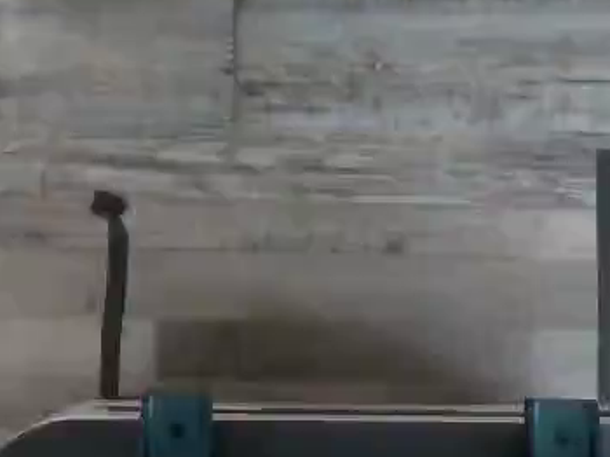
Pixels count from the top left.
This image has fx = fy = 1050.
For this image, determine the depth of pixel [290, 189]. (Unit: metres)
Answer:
0.987
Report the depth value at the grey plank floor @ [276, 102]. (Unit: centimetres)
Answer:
99.1
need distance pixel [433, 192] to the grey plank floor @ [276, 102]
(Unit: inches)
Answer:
6.7
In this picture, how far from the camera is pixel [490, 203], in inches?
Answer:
38.8
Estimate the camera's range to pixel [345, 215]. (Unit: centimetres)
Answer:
98.6
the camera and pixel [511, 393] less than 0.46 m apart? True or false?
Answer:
false
